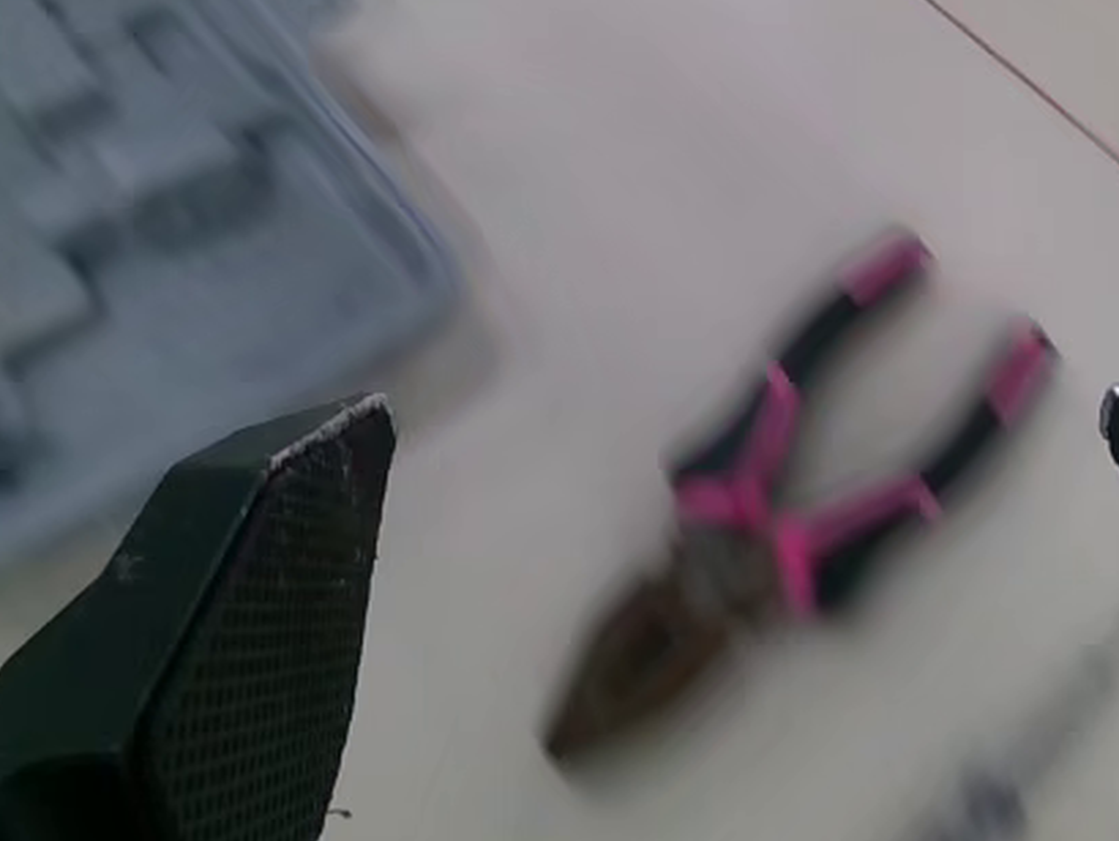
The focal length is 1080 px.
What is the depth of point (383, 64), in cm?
29.1
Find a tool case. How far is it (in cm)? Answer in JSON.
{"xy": [96, 236], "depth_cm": 24.7}
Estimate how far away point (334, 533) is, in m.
0.086
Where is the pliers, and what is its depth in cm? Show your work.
Location: (751, 563)
Endpoints: (692, 451), (855, 596)
Span in pixels = √((855 - 692)² + (596 - 451)²) = 218 px
True span ≈ 4.6 cm
Depth = focal length × true span / span in pixels = 1080 × 4.6 / 218 = 22.8 cm
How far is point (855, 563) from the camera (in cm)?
22.6
